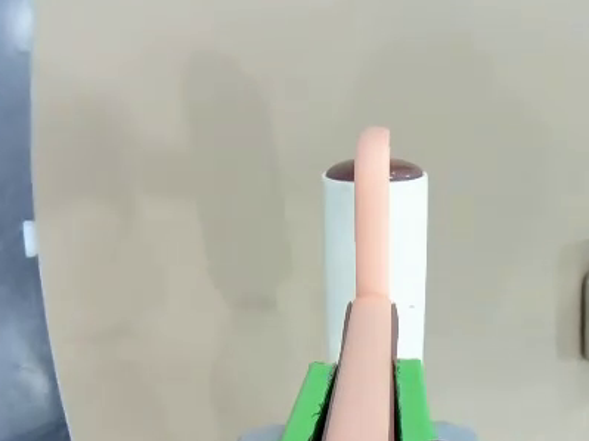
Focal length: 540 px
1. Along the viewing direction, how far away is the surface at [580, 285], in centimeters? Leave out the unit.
53.3
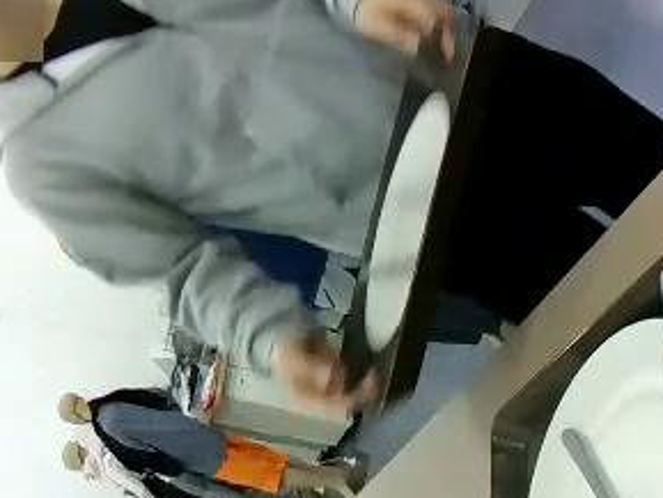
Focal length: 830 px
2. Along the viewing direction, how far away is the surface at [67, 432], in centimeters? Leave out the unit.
548.8
